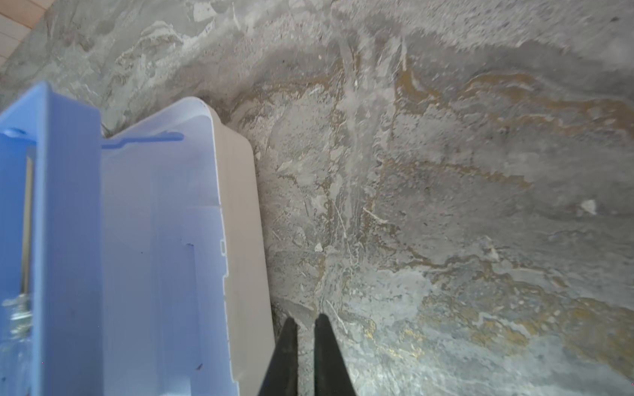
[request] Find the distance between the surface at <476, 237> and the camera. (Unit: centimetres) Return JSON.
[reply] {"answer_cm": 14.6}
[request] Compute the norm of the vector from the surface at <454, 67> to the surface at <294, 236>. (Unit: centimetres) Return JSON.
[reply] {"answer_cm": 14.6}
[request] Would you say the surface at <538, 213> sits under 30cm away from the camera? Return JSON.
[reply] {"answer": true}
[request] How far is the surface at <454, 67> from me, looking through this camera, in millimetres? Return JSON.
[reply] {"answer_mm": 154}
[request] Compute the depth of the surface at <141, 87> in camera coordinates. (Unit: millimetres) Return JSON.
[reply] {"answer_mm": 274}
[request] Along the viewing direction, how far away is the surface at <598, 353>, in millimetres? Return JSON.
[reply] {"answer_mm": 127}
